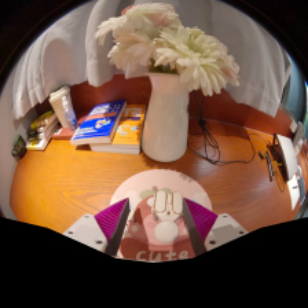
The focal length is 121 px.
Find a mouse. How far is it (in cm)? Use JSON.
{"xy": [167, 211], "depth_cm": 20.4}
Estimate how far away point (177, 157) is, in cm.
31.4
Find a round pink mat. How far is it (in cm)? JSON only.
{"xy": [139, 185], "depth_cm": 27.1}
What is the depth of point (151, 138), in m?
0.280
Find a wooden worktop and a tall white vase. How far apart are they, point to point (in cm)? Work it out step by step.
Wooden worktop: at (82, 179), depth ≈ 27.3 cm
Tall white vase: at (165, 121), depth ≈ 24.2 cm
Gap in the image plane ≈ 25.0 cm
Depth gap = 27.3 − 24.2 = 3.1 cm
Distance = √(gap in the image plane² + depth gap²) = √(25.0² + 3.1²) = 25.2 cm
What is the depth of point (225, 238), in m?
0.059
